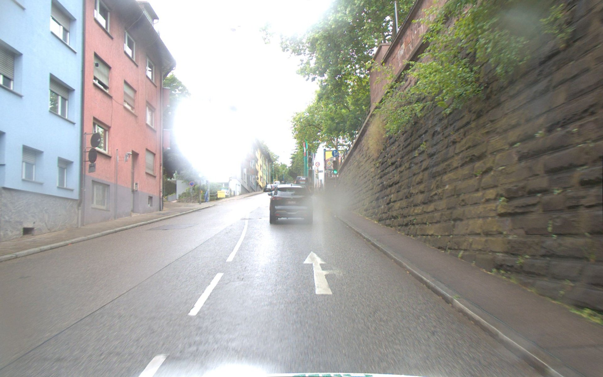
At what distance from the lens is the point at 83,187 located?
2015 centimetres

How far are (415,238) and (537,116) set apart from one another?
20.9 ft

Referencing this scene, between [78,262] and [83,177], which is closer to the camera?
[78,262]

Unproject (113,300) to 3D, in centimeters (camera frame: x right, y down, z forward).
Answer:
(-275, 156, 722)

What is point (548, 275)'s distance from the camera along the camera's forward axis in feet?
21.9

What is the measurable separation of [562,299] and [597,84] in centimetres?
257

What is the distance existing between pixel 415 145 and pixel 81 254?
9892 millimetres

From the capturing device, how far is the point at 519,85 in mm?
8561

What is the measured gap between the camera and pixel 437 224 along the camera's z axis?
1204cm

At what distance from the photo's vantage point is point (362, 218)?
22.7m

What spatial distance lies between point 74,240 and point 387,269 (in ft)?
34.7

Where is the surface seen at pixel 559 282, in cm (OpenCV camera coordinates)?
(323, 118, 647)

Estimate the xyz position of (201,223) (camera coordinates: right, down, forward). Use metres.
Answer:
(-4.58, 1.58, 22.10)

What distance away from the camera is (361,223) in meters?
20.1

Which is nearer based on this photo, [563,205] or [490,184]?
[563,205]

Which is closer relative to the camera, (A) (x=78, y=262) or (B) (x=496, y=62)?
(B) (x=496, y=62)

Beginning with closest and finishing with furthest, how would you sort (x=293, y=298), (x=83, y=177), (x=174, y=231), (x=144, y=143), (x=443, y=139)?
1. (x=293, y=298)
2. (x=443, y=139)
3. (x=174, y=231)
4. (x=83, y=177)
5. (x=144, y=143)

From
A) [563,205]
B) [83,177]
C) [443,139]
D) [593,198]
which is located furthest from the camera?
[83,177]

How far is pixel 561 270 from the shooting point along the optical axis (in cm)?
638

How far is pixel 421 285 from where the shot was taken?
8223 millimetres

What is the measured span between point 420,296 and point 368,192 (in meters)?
16.6

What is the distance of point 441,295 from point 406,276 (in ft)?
4.43

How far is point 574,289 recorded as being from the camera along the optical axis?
602 cm
